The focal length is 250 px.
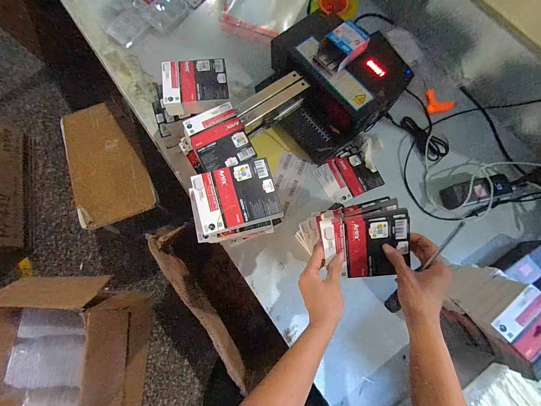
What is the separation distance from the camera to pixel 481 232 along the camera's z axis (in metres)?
0.586

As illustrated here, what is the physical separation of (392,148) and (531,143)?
315 mm

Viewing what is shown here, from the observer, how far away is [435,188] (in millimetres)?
603

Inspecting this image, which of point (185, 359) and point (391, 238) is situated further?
point (185, 359)

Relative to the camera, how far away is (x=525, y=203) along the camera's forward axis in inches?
23.20

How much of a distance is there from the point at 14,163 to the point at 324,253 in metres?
1.474

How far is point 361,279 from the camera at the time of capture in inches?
22.34

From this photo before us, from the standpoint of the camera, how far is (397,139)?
0.635 m

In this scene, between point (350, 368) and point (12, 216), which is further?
point (12, 216)

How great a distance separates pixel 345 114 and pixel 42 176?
4.884 feet

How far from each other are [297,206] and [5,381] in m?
1.168

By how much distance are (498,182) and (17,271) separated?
5.932 ft

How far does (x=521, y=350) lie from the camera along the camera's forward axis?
38.4cm

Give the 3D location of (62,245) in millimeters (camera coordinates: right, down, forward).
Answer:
(-1045, 214, 1241)

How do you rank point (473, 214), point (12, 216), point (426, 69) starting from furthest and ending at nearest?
point (12, 216) → point (426, 69) → point (473, 214)

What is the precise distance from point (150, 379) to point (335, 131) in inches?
49.36

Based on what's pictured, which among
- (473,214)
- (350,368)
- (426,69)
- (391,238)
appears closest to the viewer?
(391,238)

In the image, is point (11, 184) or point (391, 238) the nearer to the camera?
point (391, 238)

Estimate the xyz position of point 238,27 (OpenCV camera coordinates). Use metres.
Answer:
(-0.096, -0.526, 0.739)

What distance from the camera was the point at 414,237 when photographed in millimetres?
377

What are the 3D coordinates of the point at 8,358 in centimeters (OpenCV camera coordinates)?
(-90.8, 54.0, 85.5)

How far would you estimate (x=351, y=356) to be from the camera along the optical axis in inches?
20.91

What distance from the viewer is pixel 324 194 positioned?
61.2 centimetres
